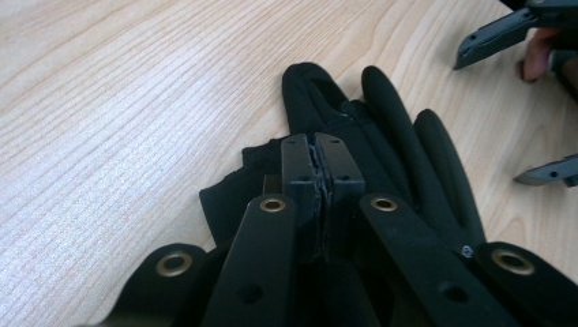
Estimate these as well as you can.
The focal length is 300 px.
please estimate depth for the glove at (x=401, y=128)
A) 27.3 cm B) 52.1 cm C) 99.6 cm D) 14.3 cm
D)
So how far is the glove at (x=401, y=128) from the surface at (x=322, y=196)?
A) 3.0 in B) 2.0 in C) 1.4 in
A)
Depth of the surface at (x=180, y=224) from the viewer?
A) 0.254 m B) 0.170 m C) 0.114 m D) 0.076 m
C)
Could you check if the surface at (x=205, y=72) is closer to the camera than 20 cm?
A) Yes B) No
A)
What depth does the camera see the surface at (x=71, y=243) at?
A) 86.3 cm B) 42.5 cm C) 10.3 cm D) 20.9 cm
C)
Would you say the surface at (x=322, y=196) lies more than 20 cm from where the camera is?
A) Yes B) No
B)
